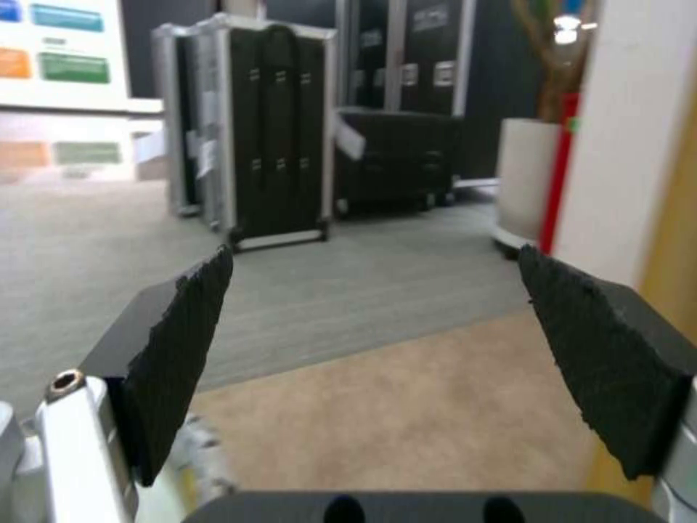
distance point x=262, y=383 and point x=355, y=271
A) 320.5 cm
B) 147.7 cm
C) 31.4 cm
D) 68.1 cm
D) 68.1 cm
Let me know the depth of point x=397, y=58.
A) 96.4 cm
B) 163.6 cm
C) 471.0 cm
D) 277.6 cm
D) 277.6 cm
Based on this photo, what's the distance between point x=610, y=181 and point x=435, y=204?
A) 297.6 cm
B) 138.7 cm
B) 138.7 cm
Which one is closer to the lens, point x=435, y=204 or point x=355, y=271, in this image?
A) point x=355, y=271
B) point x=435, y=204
A) point x=355, y=271
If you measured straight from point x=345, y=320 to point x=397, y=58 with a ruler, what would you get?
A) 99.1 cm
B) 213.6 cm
B) 213.6 cm
